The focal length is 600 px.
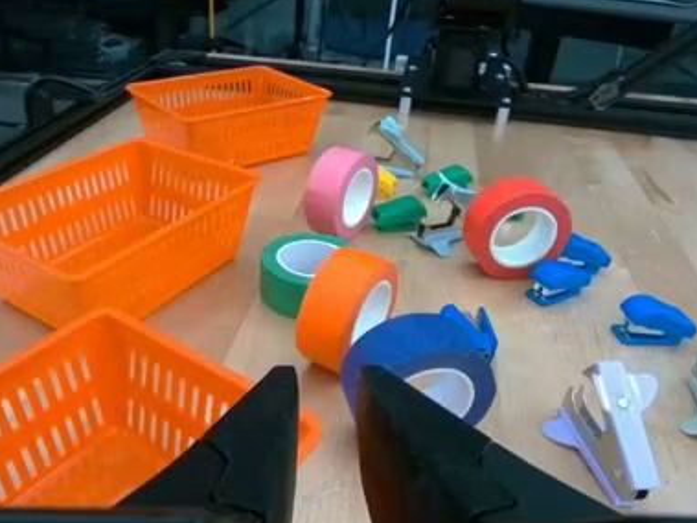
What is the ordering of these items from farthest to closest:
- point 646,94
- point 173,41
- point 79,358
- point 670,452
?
point 173,41
point 646,94
point 670,452
point 79,358

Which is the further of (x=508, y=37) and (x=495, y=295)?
(x=508, y=37)

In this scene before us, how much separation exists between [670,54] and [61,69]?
3.521 meters

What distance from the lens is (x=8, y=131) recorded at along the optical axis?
9.104ft

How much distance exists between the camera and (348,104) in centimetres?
71.1

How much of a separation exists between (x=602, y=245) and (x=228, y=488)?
0.449 m

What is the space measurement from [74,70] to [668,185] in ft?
11.683

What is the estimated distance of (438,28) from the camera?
2.229ft

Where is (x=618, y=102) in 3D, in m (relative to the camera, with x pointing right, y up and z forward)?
(0.300, 0.178, 0.722)

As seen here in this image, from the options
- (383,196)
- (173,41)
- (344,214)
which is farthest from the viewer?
(173,41)

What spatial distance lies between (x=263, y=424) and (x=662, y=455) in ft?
0.877

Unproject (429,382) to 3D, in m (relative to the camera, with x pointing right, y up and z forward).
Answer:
(0.033, -0.050, 0.253)

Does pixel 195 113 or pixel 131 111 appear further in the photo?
pixel 131 111

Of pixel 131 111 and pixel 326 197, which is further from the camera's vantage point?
pixel 131 111

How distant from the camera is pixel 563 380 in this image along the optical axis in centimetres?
32.4

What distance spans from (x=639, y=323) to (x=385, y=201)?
21.2 cm

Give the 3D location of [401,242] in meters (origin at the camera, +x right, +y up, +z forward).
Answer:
(0.036, 0.013, 0.436)

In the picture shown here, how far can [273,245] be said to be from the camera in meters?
0.362

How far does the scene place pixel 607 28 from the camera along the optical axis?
1.102 metres

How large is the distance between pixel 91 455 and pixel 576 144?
0.575 metres

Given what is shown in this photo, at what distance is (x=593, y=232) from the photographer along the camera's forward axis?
477 mm

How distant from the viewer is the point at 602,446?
10.52 inches

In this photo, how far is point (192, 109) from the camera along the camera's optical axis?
576 mm
